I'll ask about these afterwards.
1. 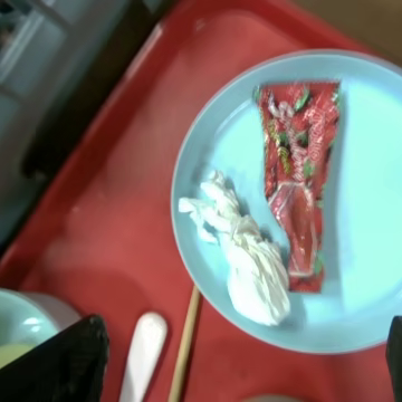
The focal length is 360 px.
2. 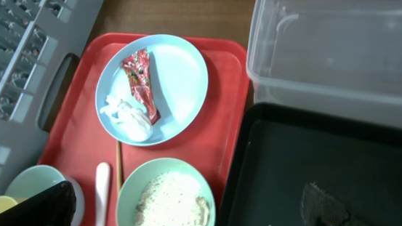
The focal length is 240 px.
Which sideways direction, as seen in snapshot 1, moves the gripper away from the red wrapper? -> Left.
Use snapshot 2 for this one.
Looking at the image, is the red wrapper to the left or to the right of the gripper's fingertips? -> Left.
